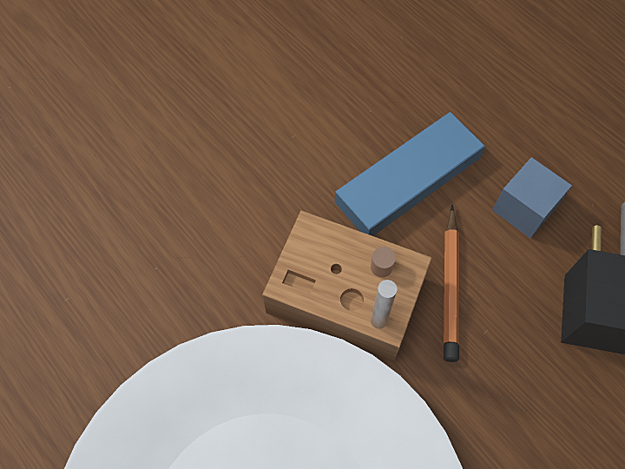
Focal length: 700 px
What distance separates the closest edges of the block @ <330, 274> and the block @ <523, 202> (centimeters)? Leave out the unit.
7.1
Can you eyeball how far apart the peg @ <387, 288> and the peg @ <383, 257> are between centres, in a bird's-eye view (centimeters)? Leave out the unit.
3.4
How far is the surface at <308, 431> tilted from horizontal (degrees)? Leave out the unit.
0
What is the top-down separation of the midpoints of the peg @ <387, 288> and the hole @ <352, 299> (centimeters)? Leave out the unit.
2.0
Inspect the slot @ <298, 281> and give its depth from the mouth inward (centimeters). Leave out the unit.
0.6
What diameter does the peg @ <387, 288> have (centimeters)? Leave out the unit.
1.0
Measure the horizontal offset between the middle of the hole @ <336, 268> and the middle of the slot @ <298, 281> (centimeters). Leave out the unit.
2.4
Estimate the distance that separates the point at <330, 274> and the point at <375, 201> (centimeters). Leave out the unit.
7.0
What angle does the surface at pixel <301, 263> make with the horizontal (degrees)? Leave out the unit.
0
